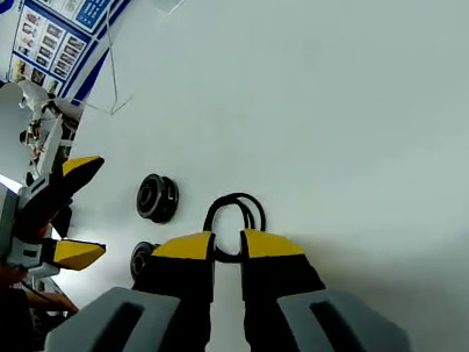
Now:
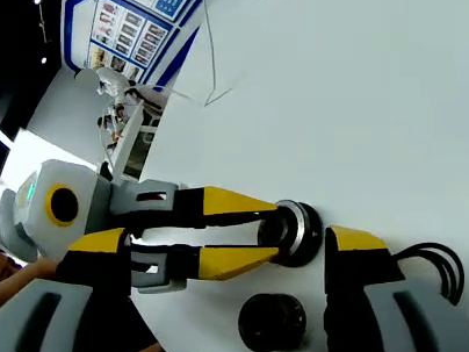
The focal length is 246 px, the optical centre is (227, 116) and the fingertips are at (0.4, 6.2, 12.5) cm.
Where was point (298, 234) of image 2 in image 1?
[157, 197]
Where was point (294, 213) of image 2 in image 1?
[156, 182]
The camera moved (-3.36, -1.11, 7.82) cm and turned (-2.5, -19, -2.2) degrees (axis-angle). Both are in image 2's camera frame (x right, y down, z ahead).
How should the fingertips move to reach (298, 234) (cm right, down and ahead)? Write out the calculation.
In image 1: (157, 197)
Lens distortion: too large to triangulate
Depth by eye ≈ 12.2 cm
Right of the camera ≈ 3.9 cm
Down from the camera ≈ 6.6 cm
Offset = (right, down, depth) − fingertips = (3.9, 6.6, 12.2) − (0.4, 6.2, 12.5) = (3.5, 0.4, -0.3) cm
Would the fingertips close on that exact spot? maybe
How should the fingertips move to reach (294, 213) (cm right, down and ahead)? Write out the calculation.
In image 1: (156, 182)
Lens distortion: too large to triangulate
Depth by eye ≈ 13.2 cm
Right of the camera ≈ 3.9 cm
Down from the camera ≈ 5.7 cm
Offset = (right, down, depth) − fingertips = (3.9, 5.7, 13.2) − (0.4, 6.2, 12.5) = (3.5, -0.5, 0.7) cm
Would the fingertips close on that exact spot? maybe
